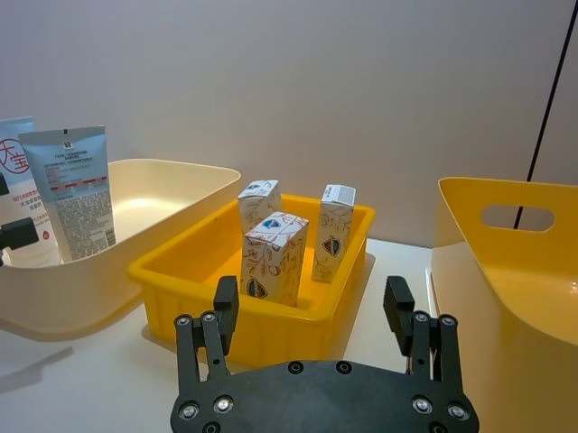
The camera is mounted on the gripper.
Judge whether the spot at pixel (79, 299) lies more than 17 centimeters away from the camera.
Yes.
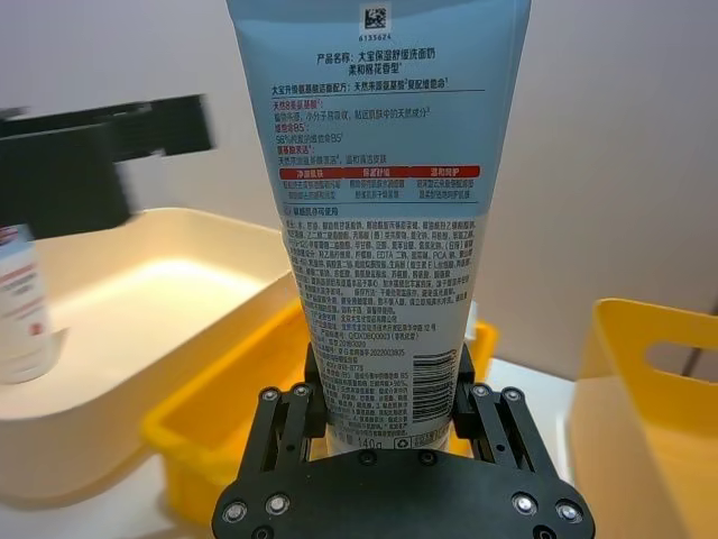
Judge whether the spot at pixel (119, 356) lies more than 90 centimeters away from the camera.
No.
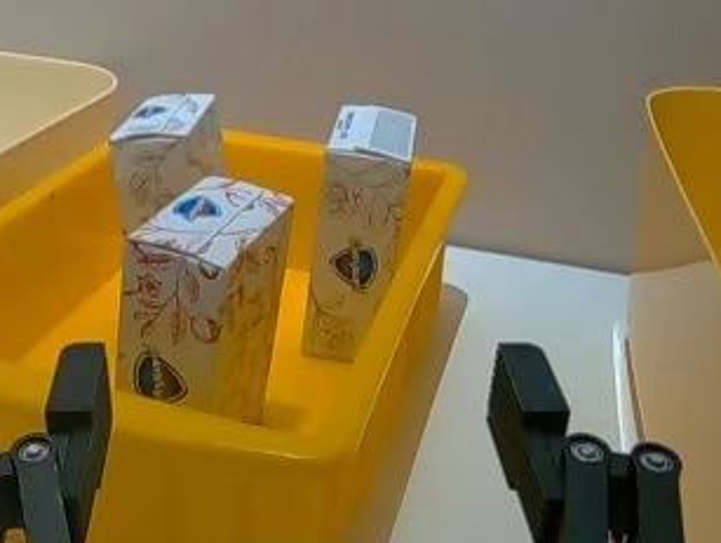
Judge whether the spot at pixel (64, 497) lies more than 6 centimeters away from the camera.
Yes.
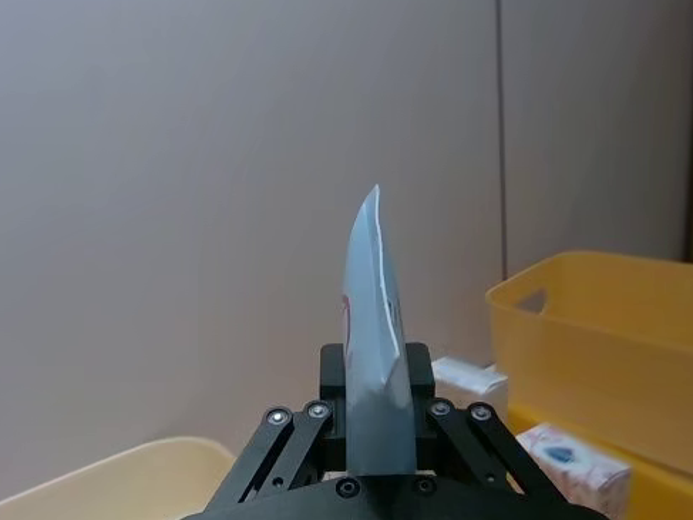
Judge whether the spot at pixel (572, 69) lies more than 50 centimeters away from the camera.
Yes.
